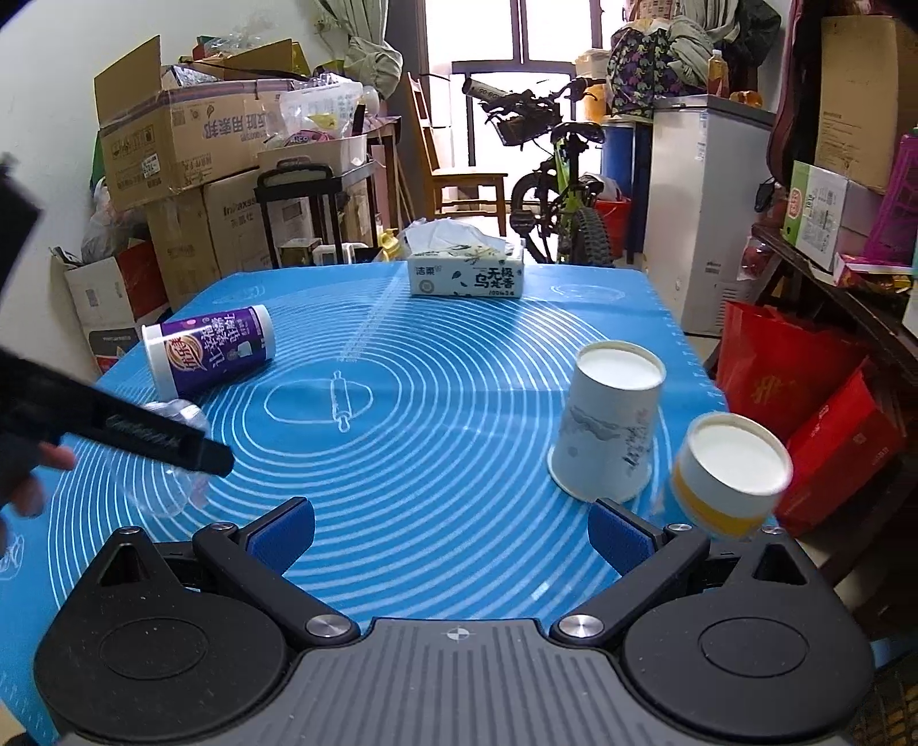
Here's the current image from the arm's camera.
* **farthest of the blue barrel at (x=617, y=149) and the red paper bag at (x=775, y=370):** the blue barrel
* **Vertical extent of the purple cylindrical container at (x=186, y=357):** 74 millimetres
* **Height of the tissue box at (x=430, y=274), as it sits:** 44 millimetres
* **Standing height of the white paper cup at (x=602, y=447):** 80 millimetres
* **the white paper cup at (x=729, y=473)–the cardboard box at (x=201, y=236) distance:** 1025 millimetres
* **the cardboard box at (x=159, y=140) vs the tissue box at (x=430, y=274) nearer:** the tissue box
